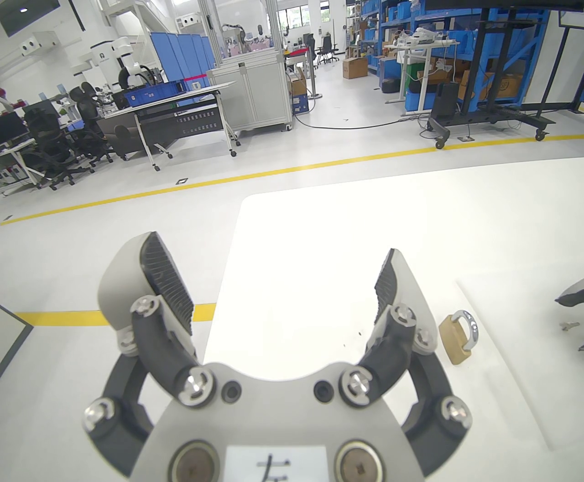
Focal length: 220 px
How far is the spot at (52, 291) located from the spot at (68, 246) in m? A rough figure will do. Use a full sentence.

The vector from the spot at (52, 291) to the spot at (68, 246) has a length of 0.6 meters.

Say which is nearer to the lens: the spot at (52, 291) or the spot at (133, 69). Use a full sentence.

Depth-wise, of the spot at (52, 291) and the spot at (133, 69), the nearer is the spot at (52, 291).

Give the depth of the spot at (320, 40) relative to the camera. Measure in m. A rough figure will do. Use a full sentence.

In camera coordinates, the spot at (320, 40) has a depth of 5.8 meters.

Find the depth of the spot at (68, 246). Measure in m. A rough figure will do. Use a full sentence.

The spot at (68, 246) lies at roughly 1.9 meters from the camera.

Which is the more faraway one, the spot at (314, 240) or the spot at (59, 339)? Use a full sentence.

When the spot at (314, 240) and the spot at (59, 339) are compared by camera distance, the farther is the spot at (59, 339).

